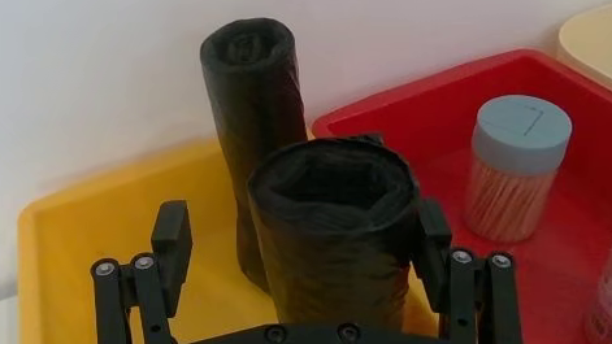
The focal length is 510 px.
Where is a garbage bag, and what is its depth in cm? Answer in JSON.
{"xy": [324, 194], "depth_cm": 17.4}
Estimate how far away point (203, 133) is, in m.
0.357
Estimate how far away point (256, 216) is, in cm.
16.3
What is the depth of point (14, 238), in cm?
35.0
